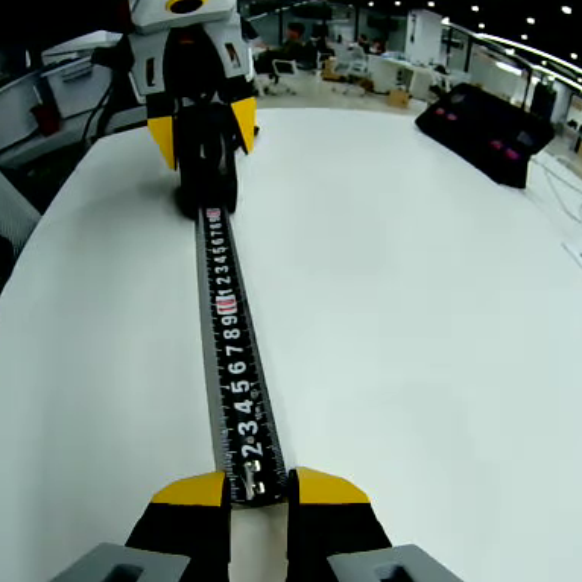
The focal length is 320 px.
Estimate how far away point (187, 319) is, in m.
0.186
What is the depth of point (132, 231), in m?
0.252
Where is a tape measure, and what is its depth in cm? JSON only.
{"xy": [254, 468], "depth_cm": 11.8}
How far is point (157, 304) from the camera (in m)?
0.195
